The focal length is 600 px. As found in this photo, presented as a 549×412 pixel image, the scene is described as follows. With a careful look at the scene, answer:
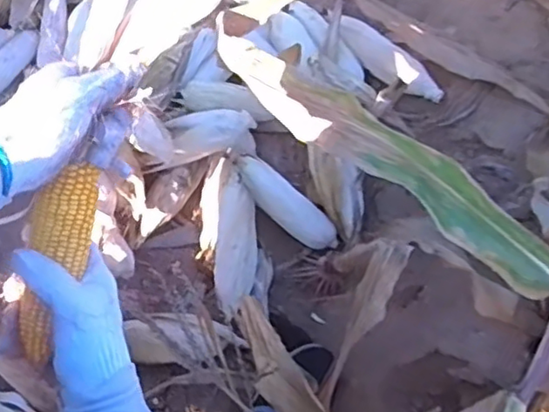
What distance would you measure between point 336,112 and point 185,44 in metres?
0.325

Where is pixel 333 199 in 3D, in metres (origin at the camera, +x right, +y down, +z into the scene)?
(0.082, -0.012, 0.979)

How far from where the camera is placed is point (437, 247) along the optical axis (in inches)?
32.71

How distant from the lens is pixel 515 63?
1.073 m

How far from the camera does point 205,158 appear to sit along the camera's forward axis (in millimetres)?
971

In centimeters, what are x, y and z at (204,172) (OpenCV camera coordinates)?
(-12.0, -5.6, 97.4)

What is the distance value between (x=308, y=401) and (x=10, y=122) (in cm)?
50.9

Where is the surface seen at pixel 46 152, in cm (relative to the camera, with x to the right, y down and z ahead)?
(-16.3, -3.8, 40.2)

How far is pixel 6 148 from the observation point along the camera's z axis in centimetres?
38.5

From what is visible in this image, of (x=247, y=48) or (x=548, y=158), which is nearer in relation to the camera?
(x=247, y=48)

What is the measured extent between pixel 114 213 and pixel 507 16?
750 mm

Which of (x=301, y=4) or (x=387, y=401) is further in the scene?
(x=301, y=4)

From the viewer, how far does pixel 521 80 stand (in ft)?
3.352

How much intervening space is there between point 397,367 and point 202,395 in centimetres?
28.5

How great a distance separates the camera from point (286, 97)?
79.0cm

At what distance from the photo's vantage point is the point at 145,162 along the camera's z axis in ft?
2.955

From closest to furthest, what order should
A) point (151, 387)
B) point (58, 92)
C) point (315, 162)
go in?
point (58, 92), point (151, 387), point (315, 162)

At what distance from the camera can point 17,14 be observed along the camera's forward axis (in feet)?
3.153

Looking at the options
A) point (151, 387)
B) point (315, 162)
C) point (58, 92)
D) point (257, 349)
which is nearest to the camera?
point (58, 92)

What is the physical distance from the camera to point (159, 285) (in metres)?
0.935

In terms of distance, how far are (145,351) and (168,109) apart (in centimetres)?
37.4

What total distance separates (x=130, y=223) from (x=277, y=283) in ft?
0.839

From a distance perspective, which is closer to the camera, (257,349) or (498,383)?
(257,349)
